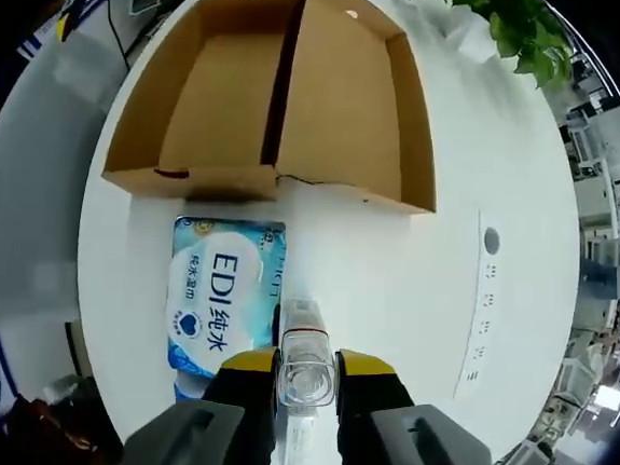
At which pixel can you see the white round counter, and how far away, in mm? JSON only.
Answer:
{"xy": [384, 279], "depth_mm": 234}

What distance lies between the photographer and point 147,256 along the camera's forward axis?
0.678 ft

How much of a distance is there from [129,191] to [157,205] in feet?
0.14

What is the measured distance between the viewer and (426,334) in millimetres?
234

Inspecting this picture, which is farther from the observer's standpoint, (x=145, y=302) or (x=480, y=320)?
(x=480, y=320)

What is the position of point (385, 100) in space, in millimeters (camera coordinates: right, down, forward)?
(92, -163, 236)

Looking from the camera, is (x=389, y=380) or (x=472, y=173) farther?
(x=472, y=173)

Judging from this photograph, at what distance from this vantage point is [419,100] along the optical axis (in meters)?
0.22

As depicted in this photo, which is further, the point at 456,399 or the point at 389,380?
the point at 456,399

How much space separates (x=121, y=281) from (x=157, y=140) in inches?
6.72

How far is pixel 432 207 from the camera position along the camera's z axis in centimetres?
20.3

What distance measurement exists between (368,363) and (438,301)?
0.20 metres

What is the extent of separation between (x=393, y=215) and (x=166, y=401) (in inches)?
14.50

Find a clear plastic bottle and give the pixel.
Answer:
[303,350]

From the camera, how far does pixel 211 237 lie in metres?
0.16

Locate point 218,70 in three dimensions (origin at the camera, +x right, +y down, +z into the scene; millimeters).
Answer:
(-122, -221, 233)

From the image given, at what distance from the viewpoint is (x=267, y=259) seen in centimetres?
17.0

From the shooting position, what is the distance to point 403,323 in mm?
232

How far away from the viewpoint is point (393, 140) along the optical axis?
0.24 meters
